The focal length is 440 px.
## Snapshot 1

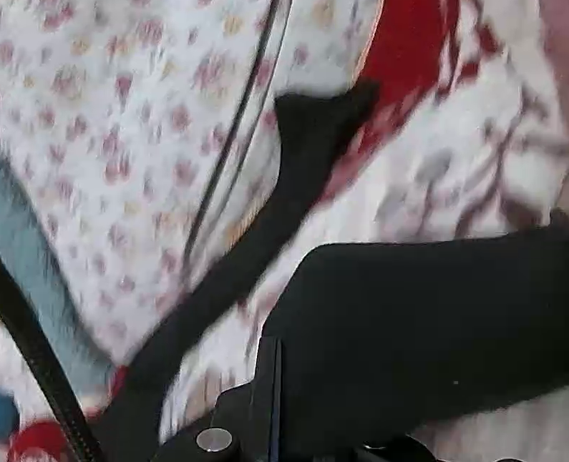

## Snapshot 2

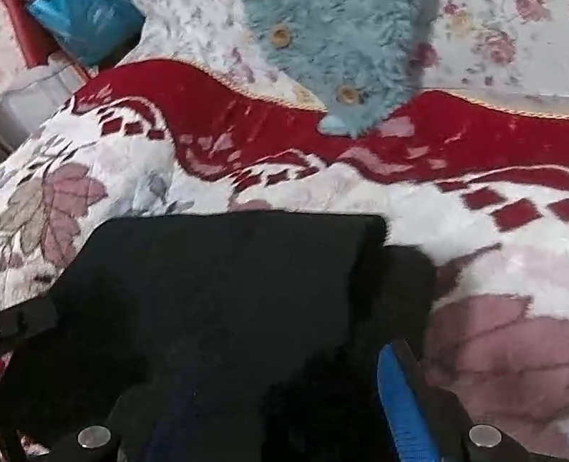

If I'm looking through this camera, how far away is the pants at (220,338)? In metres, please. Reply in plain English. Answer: 0.187 meters, roughly.
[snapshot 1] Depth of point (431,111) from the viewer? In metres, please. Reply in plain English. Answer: Approximately 0.278 meters.
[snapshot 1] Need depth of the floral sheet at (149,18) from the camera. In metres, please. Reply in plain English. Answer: Approximately 0.463 meters.
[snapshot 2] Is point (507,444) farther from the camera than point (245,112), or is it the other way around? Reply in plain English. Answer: Point (245,112) sits farther back.
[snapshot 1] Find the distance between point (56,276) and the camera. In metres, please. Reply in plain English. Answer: Approximately 0.641 meters.
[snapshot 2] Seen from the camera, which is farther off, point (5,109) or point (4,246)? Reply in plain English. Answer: It's point (5,109).
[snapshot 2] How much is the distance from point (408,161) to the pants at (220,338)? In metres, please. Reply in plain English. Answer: 0.206 meters
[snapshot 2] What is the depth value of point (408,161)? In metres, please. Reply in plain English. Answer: Roughly 0.321 meters.
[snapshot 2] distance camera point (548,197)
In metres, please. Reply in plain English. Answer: Its depth is about 0.230 meters.
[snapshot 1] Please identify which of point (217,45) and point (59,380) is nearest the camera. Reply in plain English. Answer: Looks like point (59,380).
